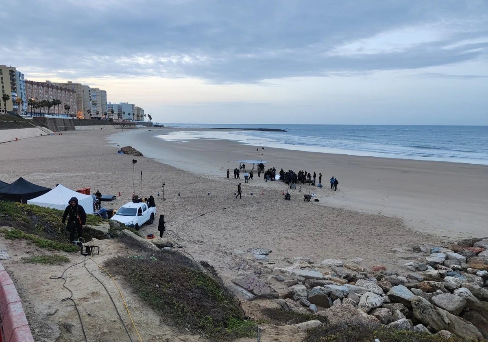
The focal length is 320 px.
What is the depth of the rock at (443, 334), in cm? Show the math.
Opposite edges: (437, 332), (452, 337)
Physical span ~ 31.4 cm
Apparent span = sqrt((452 - 437)**2 + (337 - 332)**2) = 16 px
Distance from the camera = focal length * physical span / apparent span = 320 * 31.4 / 16 = 628.0 cm
